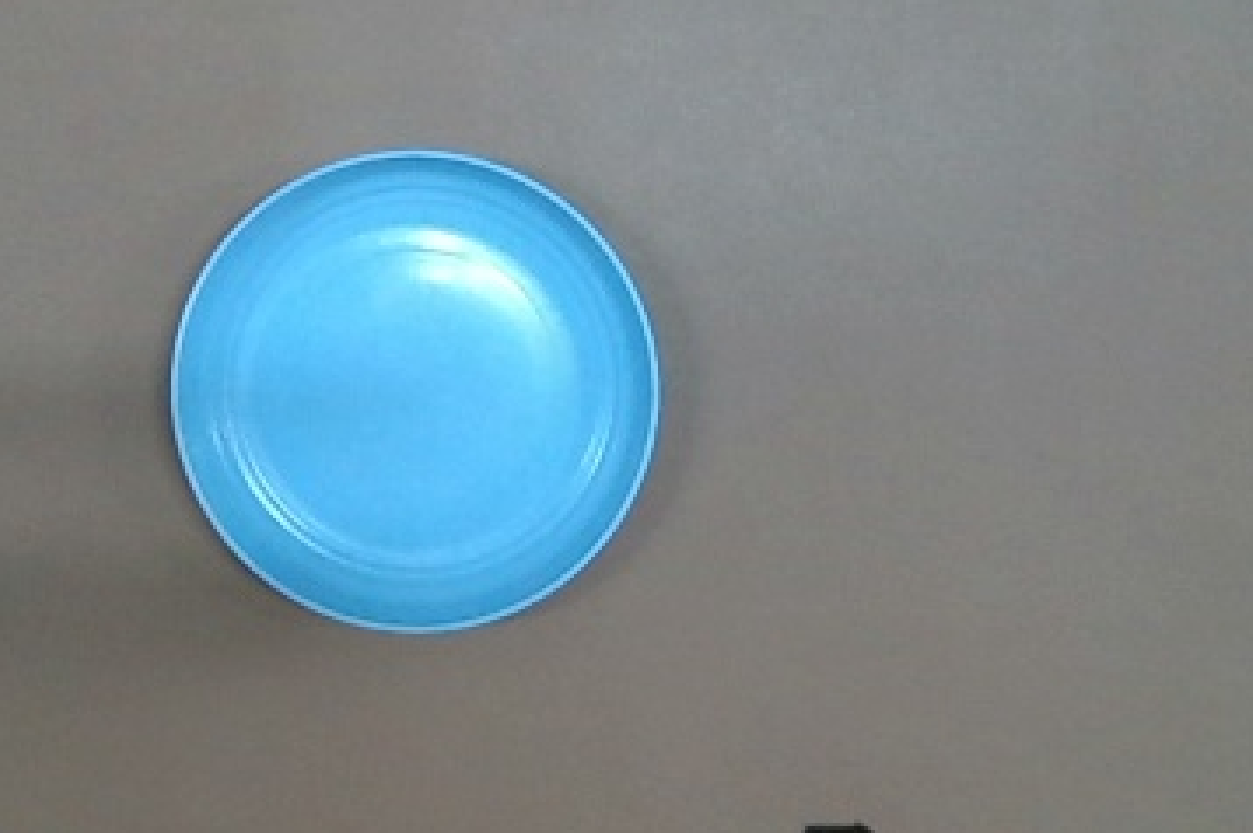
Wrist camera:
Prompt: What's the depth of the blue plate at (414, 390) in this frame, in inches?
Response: I'd say 22.2 in.

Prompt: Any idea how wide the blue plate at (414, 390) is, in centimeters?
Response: Around 19.9 cm, I'd say.

